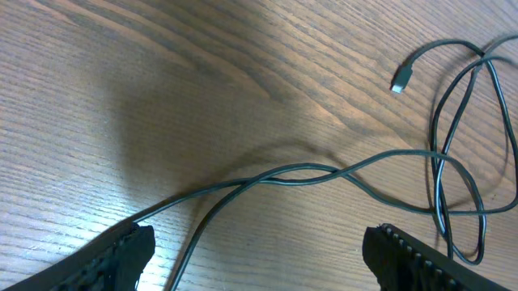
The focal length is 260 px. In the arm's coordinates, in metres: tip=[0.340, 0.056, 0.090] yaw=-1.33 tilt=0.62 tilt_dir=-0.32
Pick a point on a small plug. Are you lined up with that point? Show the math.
Small plug: at (403, 73)
Spot straight below the gripper: (209, 199)
Gap right in the picture ~ 0.183 m
Gap up in the picture ~ 0.114 m
Picture right, in the arm's axes = (cos(yaw), sin(yaw)) = (cos(-1.33), sin(-1.33)) = (0.238, -0.971)
Picture up, in the arm's axes = (-sin(yaw), cos(yaw)) = (0.971, 0.238)
Move = gap right * picture right + gap up * picture up = 0.183 * (0.238, -0.971) + 0.114 * (0.971, 0.238) = (0.154, -0.151) m
Goal = tip + move = (0.340, 0.056) + (0.154, -0.151) = (0.494, -0.095) m
Distance to move = sqrt(0.154**2 + (-0.151)**2) = 0.216 m
Lined up (within 0.02 m)? 0.216 >= 0.02, so no
